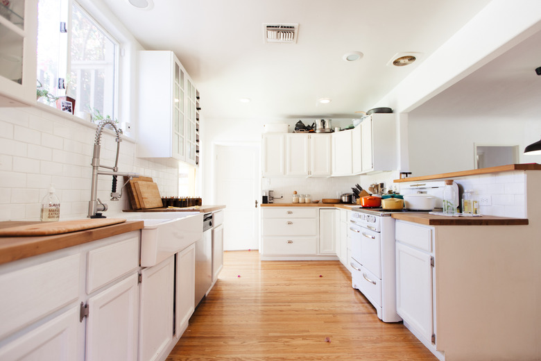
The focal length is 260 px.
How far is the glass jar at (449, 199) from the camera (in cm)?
217.2
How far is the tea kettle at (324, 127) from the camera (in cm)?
461.7
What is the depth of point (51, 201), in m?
1.403
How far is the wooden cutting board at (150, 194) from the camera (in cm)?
245.5
